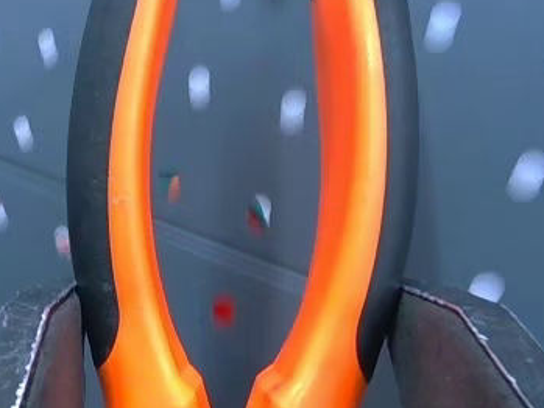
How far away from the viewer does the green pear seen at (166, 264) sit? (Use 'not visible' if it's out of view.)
not visible
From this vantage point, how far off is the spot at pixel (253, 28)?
6 inches.
